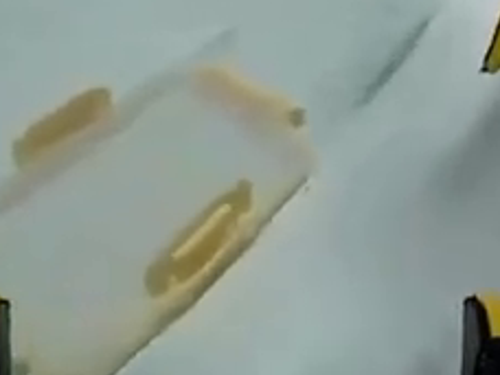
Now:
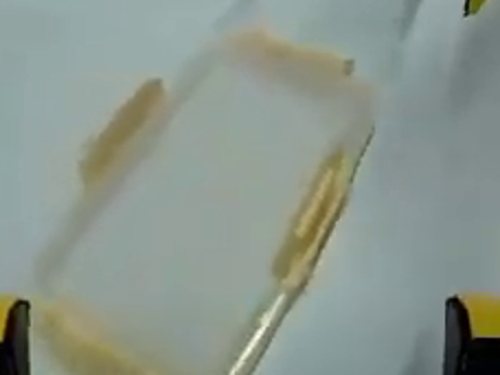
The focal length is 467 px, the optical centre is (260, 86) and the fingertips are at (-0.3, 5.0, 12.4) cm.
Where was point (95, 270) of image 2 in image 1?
[1, 244]
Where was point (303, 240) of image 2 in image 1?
[182, 264]
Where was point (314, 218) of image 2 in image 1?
[199, 247]
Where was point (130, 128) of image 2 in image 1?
[68, 127]
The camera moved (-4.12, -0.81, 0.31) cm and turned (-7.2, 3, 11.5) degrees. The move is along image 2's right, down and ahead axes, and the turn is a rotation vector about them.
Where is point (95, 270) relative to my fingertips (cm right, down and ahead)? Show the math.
Same point in image 1: (1, 244)
Lens distortion: too large to triangulate
Depth ≈ 18.7 cm
Right of the camera ≈ -7.3 cm
Down from the camera ≈ 8.2 cm
From the fingertips = (right, down, depth) − fingertips = (-7.3, 8.2, 18.7) − (-0.3, 5.0, 12.4) = (-7.0, 3.2, 6.3) cm
Between the fingers? no
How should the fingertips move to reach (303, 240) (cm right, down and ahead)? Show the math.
Same point in image 1: (182, 264)
Lens distortion: significant, but it mostly cancels in the depth
Corrected for the turn = (182, 264) rotated by (7.2, -3, -11.5) degrees = (191, 215)
Parallax in x = 191 − 303 = -112 px
Pixels from centre = 191 − 260 = -69 px
Depth = (focal length × move right − pixels from centre × move ahead) ÷ parallax = (467 × (-4.12) − (-69) × 0.31) ÷ (-112) = (-1924.04 − (-21.39)) ÷ (-112) = -1902.65 ÷ (-112) = 17.0 cm
Right of the camera ≈ 1.7 cm
Down from the camera ≈ 5.8 cm
From the fingertips = (right, down, depth) − fingertips = (1.7, 5.8, 17.0) − (-0.3, 5.0, 12.4) = (2.0, 0.8, 4.6) cm
Between the fingers? no
